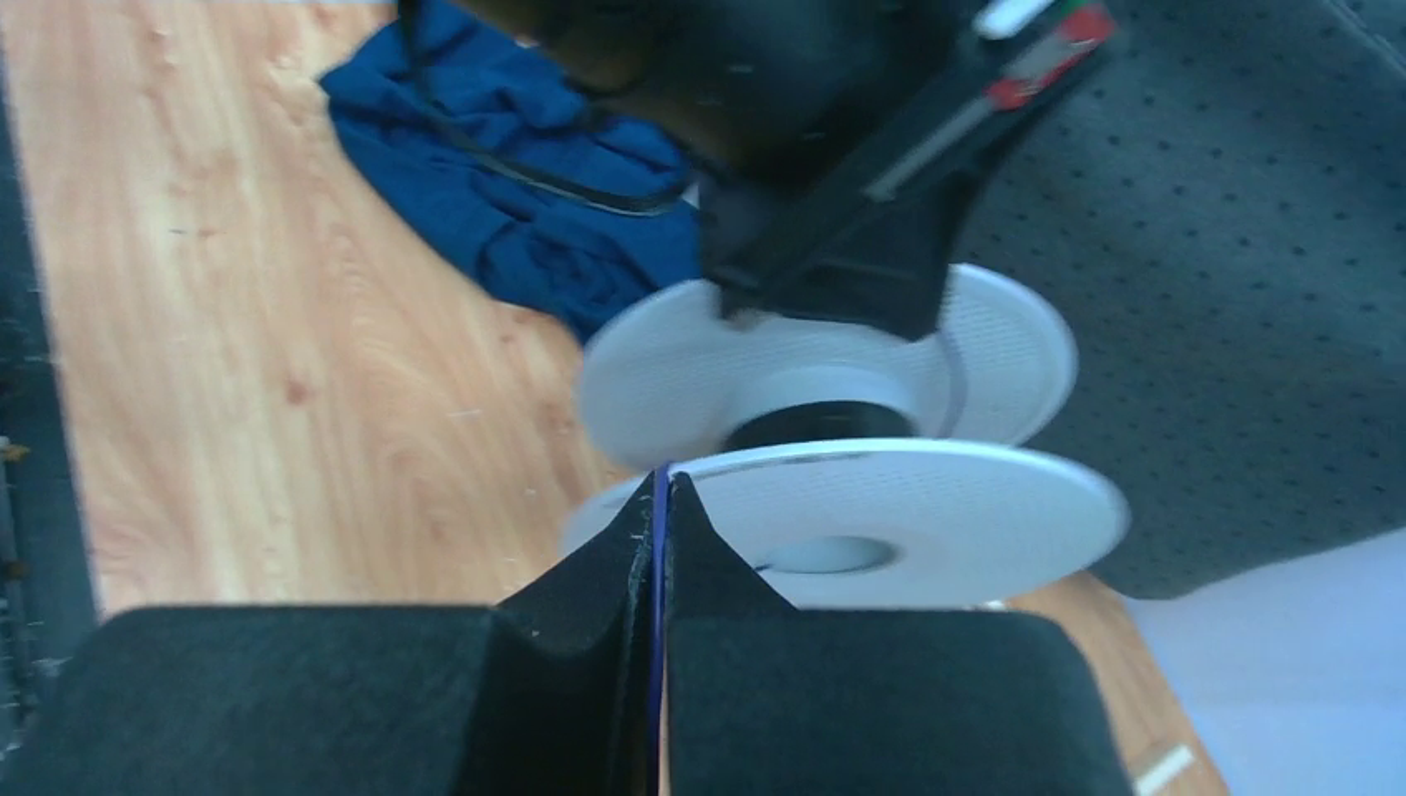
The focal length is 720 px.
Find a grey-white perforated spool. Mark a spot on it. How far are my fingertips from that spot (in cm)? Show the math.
Where the fingertips would meet: at (667, 487), depth ≈ 14.9 cm
Grey-white perforated spool: at (685, 373), depth ≈ 25.4 cm
Forward = object depth − fingertip depth = 25.4 − 14.9 = 10.5 cm
Right of the fingertips ≈ 0.2 cm
Down from the fingertips ≈ -2.6 cm
Straight-line distance = √(forward² + right² + down²) = √(10.5² + 0.2² + (-2.6)²) = 10.8 cm
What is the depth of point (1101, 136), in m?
0.338
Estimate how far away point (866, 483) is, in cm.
19.0
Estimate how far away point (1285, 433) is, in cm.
41.5
